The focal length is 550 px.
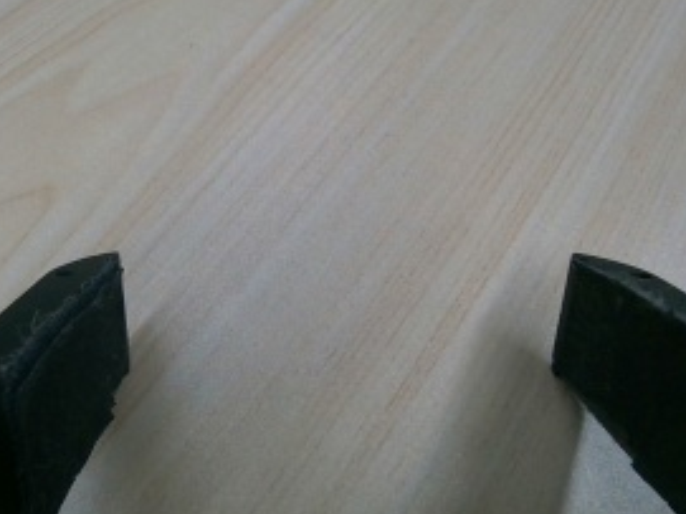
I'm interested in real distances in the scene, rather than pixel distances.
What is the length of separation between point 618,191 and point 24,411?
0.412 ft

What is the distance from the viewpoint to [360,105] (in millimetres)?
136

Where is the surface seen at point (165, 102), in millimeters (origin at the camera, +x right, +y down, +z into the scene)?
(-44, -38, 131)

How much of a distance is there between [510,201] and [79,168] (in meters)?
0.10

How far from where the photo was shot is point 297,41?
0.14 metres

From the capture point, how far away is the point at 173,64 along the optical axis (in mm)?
137

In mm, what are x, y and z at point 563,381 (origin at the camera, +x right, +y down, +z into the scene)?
(42, 24, 109)

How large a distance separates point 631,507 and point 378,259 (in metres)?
0.06

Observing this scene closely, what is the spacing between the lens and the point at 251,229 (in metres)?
0.12

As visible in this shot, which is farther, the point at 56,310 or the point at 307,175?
the point at 307,175

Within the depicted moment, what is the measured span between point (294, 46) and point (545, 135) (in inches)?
2.63

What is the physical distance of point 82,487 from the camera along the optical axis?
9.2cm

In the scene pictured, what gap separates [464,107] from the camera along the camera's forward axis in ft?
0.45

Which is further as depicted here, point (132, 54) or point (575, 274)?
point (132, 54)

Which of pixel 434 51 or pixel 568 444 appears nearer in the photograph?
pixel 568 444

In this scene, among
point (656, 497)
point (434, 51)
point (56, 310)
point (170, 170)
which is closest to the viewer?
point (56, 310)

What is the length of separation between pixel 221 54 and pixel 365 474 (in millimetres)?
107

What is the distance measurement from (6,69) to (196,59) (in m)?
0.05

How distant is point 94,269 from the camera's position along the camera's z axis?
0.08 meters

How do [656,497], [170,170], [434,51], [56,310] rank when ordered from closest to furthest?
1. [56,310]
2. [656,497]
3. [170,170]
4. [434,51]

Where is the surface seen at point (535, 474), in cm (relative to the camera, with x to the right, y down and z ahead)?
(3.4, 3.9, 10.1)

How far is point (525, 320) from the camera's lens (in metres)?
0.11

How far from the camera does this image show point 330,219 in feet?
0.40
